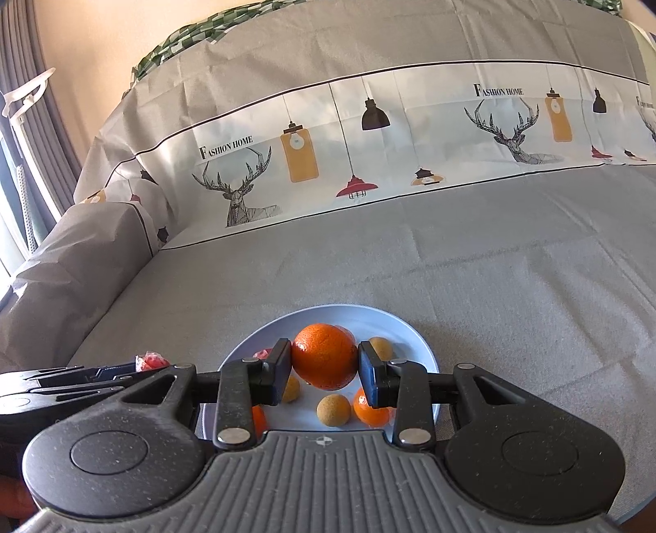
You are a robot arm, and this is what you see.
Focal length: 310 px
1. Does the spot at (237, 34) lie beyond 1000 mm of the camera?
No
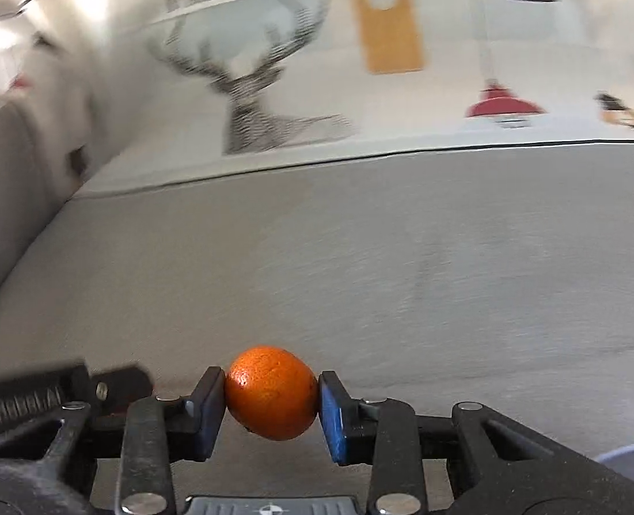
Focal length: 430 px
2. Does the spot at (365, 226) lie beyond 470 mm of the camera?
No
